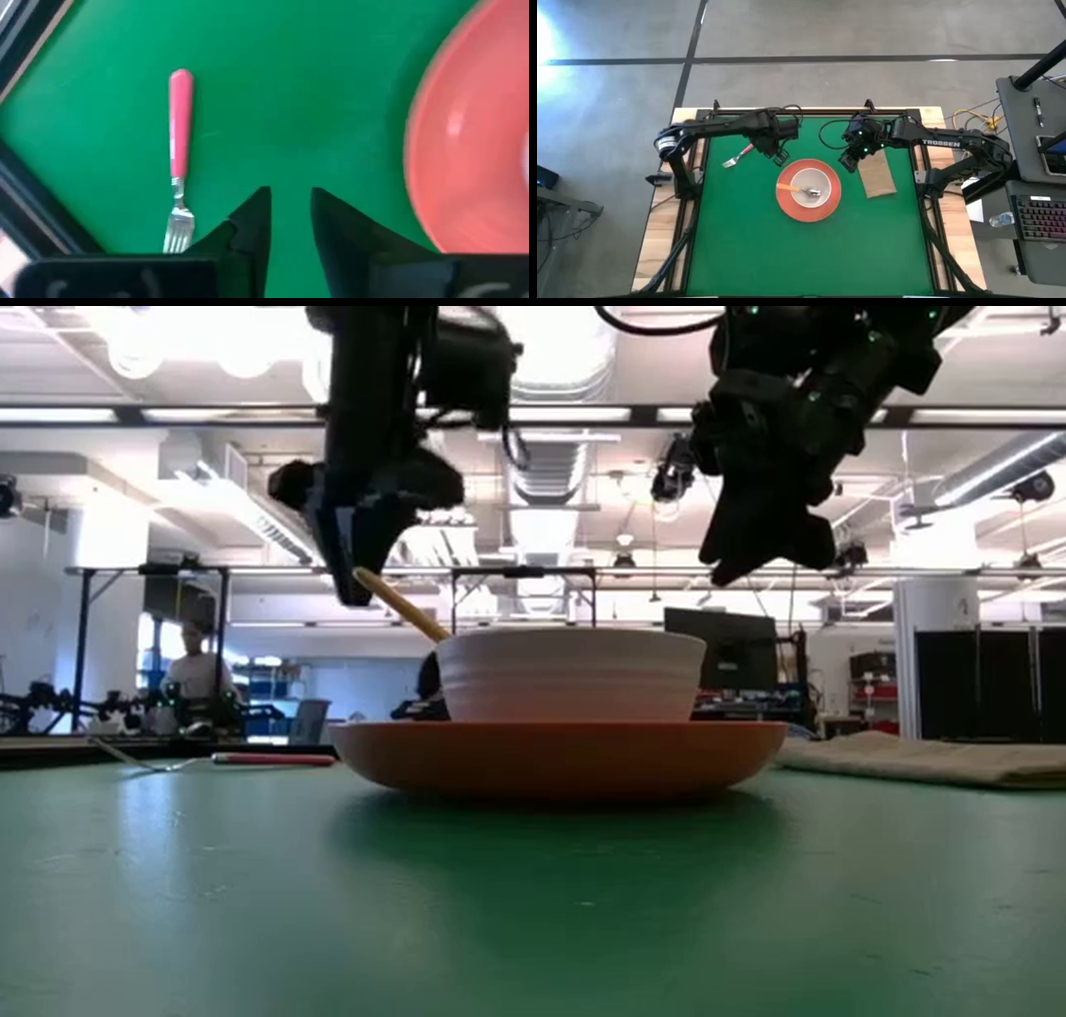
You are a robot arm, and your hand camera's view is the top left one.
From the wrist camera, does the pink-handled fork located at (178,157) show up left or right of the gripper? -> left
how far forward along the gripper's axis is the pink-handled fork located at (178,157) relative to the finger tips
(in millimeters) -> 149
